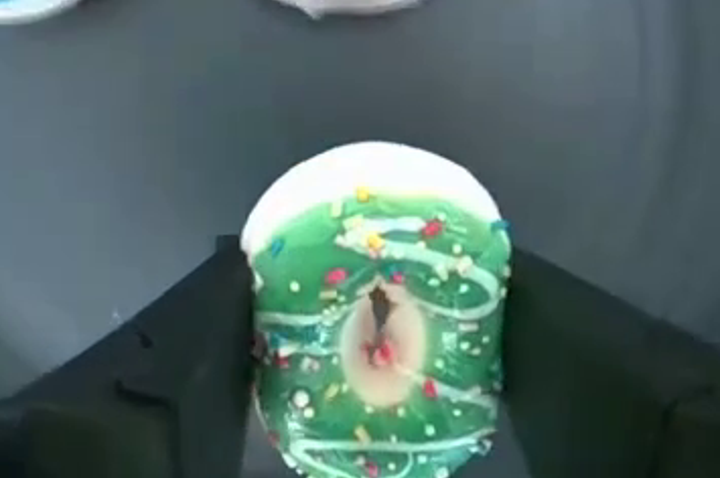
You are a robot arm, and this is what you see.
to reach the black plate at (710, 187) do the jaws go right? (Y/N) Answer: Y
Say whether the small green-iced toy donut at (378, 312) is less than 10 millimeters from the pincer tips. (Y/N) Answer: N
In the picture from the camera on the wrist, what's the up/down difference between the black plate at (710, 187) and the gripper's direction line, in millimetres? Digits only. Positive means down. Answer: -14
